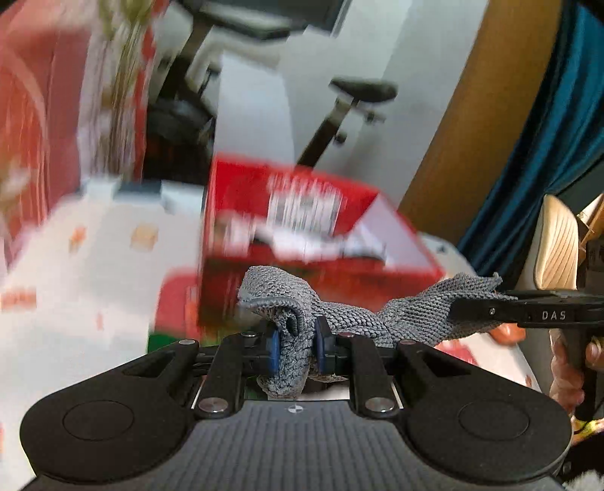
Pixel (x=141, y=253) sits 15.0 inches from the camera.
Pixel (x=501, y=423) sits 1.7 inches from the camera.
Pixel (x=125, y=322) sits 11.4 inches from the camera.
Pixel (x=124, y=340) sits 10.7 inches from the camera.
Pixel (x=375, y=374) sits 2.9 inches from the camera.
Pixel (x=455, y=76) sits 26.6 inches from the camera.
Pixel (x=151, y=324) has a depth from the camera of 11.9 inches.
